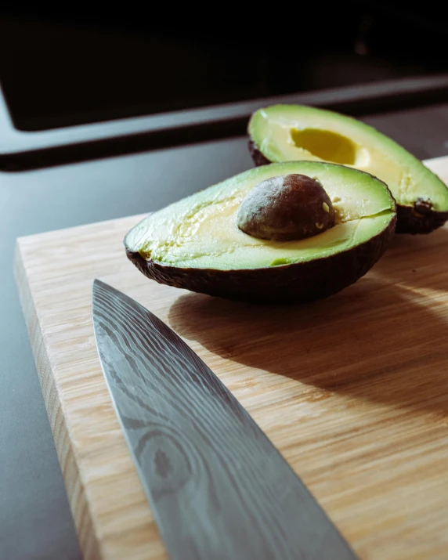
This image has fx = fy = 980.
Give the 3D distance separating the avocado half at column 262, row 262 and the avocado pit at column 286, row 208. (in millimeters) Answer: 24 mm
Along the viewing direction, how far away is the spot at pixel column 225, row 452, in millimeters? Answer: 319 mm
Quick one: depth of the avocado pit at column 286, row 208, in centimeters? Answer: 37 cm
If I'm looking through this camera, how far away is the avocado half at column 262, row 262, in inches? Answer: 14 in
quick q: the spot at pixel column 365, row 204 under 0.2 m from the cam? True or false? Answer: False
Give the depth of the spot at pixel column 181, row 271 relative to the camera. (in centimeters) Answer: 36 cm
